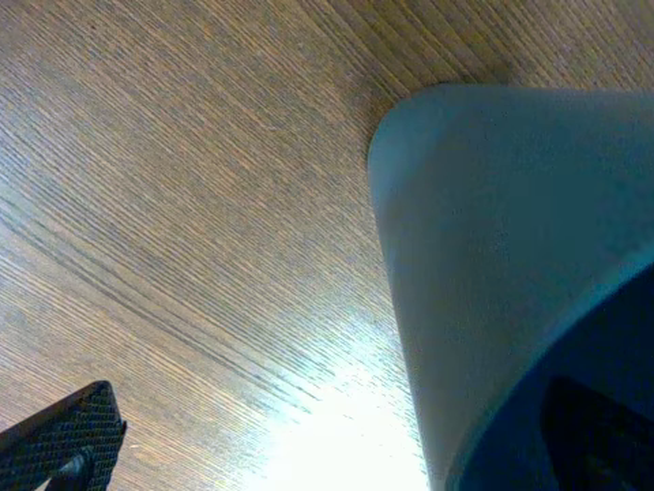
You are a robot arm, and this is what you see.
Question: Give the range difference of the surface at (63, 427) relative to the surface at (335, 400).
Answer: -18.3 centimeters

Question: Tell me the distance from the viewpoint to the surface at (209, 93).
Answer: 19.2 centimeters

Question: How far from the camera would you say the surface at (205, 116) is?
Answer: 19.5 centimeters

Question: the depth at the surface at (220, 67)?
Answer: 18.8 centimeters

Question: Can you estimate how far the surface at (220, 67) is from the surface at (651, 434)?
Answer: 18.7 centimeters

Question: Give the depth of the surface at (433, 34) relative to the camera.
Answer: 18.6 centimeters

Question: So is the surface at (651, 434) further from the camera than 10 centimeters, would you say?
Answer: No

